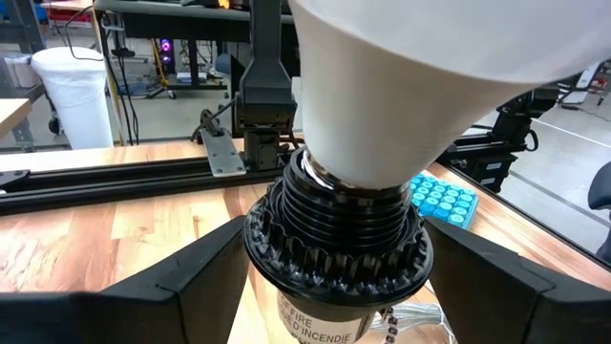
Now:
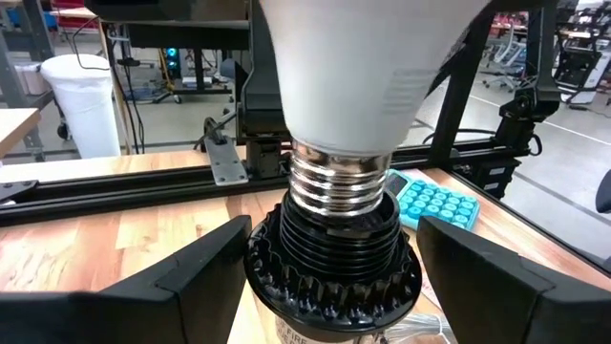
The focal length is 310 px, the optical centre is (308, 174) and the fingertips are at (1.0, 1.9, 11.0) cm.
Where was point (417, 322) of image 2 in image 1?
[418, 311]
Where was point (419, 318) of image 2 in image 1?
[420, 308]
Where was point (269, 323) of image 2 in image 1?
[269, 311]
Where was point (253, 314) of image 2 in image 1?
[252, 307]
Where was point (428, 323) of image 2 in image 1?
[429, 312]
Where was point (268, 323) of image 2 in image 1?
[268, 312]
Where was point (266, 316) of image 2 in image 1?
[266, 306]
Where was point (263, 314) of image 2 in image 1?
[263, 304]
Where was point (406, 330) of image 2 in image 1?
[407, 319]
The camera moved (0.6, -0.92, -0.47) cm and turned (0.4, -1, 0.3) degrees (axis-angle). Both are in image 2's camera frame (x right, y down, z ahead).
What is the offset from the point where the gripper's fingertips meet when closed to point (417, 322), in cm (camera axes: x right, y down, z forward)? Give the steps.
In image 1: (418, 311)
Lens distortion: small
Without the rotation = (418, 311) rotated by (-0.4, 1, -0.3) degrees = (425, 314)
Disparity in x = 425 - 417 = 8 px, too small to triangulate
Estimated depth: about 29.8 cm
Right of the camera = (x - centre x) * depth / focal length = (417 - 308) * 29.8 / 310 = 10.5 cm
Down from the camera = (y - centre y) * depth / focal length = (322 - 174) * 29.8 / 310 = 14.2 cm
Offset = (right, down, depth) - fingertips = (10.5, 14.2, 29.8) - (1.0, 1.9, 11.0) = (9.5, 12.3, 18.8) cm
Would closing now pinch that exact spot? no
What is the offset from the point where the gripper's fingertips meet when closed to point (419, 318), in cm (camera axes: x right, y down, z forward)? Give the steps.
In image 1: (420, 308)
Lens distortion: small
Without the rotation = (420, 308) rotated by (-0.4, 1, -0.3) degrees = (427, 311)
Disparity in x = 427 - 419 = 8 px, too small to triangulate
Estimated depth: about 29.4 cm
Right of the camera: about 10.7 cm
Down from the camera: about 13.8 cm
Offset = (right, down, depth) - fingertips = (10.7, 13.8, 29.4) - (1.0, 1.9, 11.0) = (9.7, 11.9, 18.4) cm
Would closing now pinch that exact spot? no
